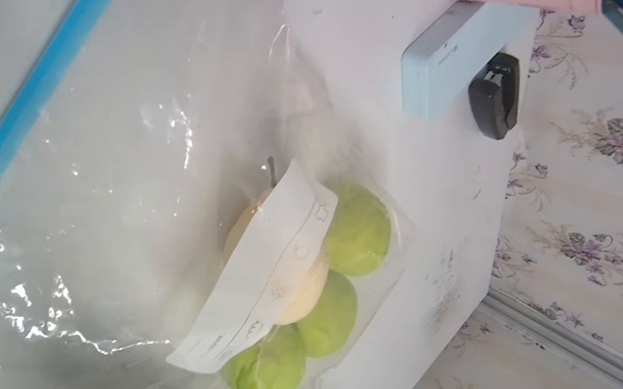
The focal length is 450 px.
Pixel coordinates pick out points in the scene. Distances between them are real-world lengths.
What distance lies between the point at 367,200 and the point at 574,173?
0.512 metres

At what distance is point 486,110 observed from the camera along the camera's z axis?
553mm

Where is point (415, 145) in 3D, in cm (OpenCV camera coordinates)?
(10.1, -4.6, 49.6)

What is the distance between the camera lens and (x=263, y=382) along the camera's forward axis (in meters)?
0.334

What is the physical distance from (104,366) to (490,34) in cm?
43.1

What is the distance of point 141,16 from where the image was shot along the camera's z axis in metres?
0.218

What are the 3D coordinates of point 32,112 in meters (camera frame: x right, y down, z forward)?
(-0.132, -0.037, 0.191)

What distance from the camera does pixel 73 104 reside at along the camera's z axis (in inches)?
8.12

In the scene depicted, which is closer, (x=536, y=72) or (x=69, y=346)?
(x=69, y=346)

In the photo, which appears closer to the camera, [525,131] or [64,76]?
[64,76]

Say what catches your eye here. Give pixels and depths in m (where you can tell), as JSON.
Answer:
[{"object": "clear zip-top bag", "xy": [108, 167]}, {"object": "pale yellow pear", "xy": [302, 298], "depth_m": 0.305}]

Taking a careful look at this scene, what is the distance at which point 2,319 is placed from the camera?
215 millimetres

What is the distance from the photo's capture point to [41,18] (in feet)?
0.597

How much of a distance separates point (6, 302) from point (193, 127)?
142 mm

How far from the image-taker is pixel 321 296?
34.6 centimetres

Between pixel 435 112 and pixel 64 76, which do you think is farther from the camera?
pixel 435 112

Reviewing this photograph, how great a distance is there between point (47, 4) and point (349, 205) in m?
0.249

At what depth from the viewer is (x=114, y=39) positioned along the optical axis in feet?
0.693
